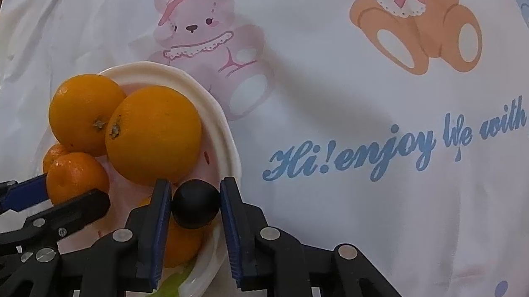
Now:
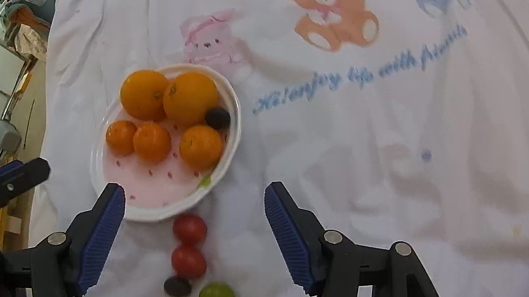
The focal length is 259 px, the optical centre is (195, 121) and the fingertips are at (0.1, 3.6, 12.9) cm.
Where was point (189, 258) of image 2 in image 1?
out of view
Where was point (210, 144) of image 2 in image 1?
[180, 240]
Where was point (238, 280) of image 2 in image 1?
out of view
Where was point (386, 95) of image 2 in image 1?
[482, 171]
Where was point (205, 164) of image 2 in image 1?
[171, 261]
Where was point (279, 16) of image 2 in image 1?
out of view
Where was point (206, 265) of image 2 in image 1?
out of view
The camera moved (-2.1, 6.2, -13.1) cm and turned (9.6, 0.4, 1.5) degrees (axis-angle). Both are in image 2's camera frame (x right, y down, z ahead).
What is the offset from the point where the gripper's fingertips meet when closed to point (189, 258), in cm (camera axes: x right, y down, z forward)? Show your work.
In image 1: out of view, so can't triangulate
Depth by eye: about 21.0 cm
Right of the camera: about -0.5 cm
Down from the camera: about 12.4 cm
From the fingertips = (right, down, depth) - fingertips = (-0.5, 12.4, 21.0) - (0.1, 3.6, 12.9) = (-0.6, 8.8, 8.1) cm
Between the fingers? no
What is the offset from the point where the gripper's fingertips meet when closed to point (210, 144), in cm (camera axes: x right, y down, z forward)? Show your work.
In image 1: (180, 240)
Lens distortion: small
Corrected for the turn = (180, 240) rotated by (-9.6, -0.4, -1.5) degrees = (181, 298)
Shift in y = 298 - 144 = 154 px
Pixels from centre = 298 - 121 = 177 px
Depth = (focal length * move down - pixels from centre * move ahead) / shift = (259 * 6.2 - 177 * (-13.1)) / 154 = (1605.8 - (-2318.7)) / 154 = 3924.5 / 154 = 25.5 cm
Right of the camera: about 1.6 cm
Down from the camera: about 2.4 cm
From the fingertips = (right, down, depth) - fingertips = (1.6, 2.4, 25.5) - (0.1, 3.6, 12.9) = (1.5, -1.2, 12.6) cm
Between the fingers? no
